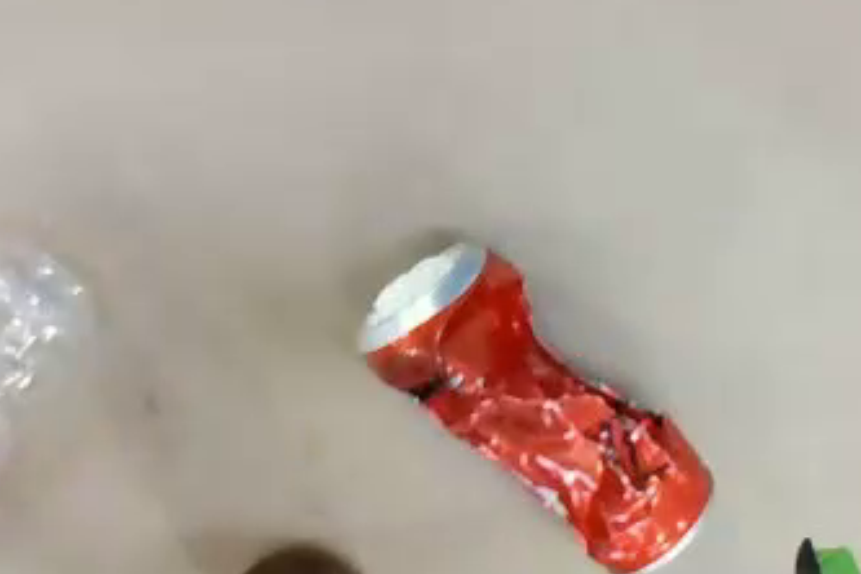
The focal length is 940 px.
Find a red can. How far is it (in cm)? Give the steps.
Position in the image: (448, 334)
Endpoints: (401, 276), (679, 550)
Size in pixels = √((679 - 401)² + (550 - 276)²) = 390 px
Real size ≈ 12.7 cm
Depth = focal length · real size / size in pixels = 940 · 12.7 / 390 = 30.6 cm
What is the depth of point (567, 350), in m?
0.333
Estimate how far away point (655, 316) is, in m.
0.335
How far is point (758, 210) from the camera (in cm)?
33.3
